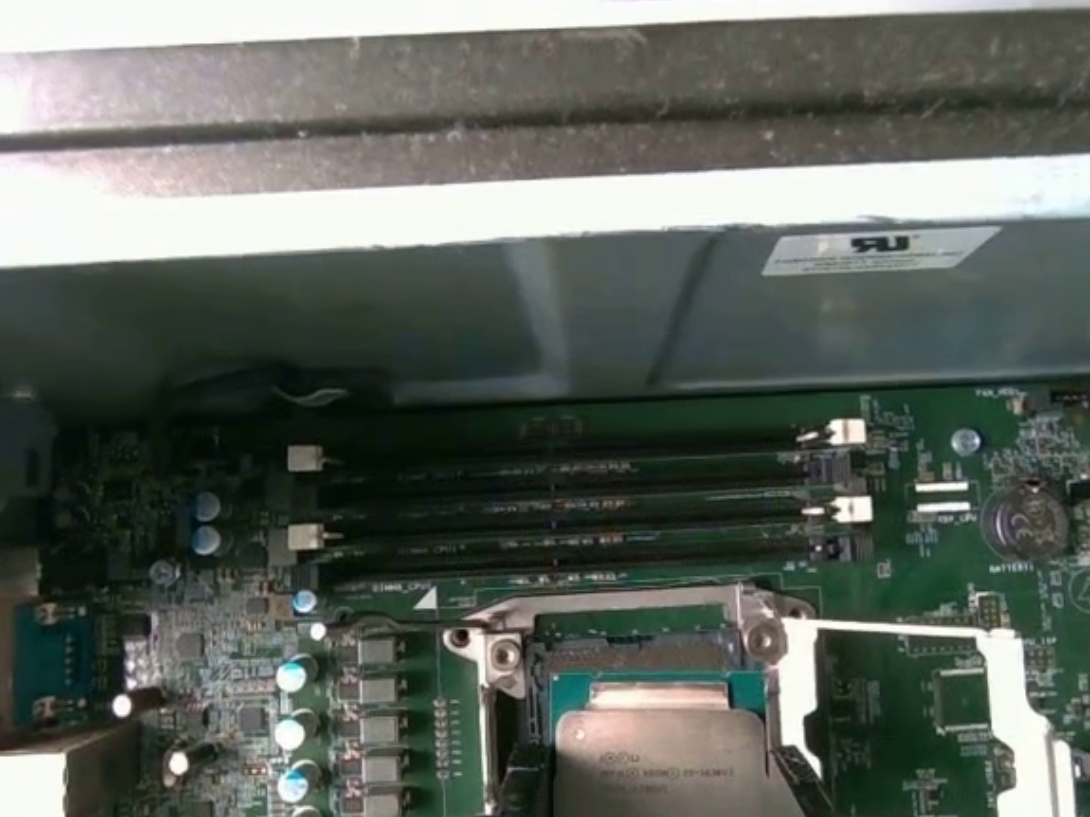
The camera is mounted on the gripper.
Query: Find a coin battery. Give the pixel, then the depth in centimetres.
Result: (1024, 512), 21 centimetres
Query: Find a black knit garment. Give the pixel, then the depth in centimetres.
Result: no black knit garment in view
